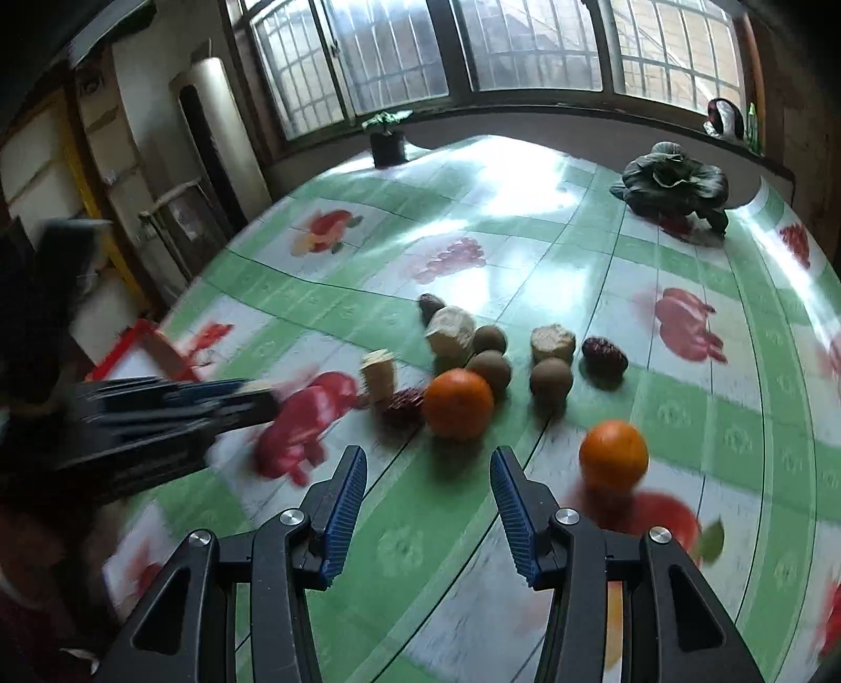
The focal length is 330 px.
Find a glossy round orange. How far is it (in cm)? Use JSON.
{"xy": [457, 399], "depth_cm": 14.7}
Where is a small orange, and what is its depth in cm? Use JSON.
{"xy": [614, 451], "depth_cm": 11.6}
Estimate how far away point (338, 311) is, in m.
0.273
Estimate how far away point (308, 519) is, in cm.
7.5
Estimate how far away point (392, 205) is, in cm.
37.7
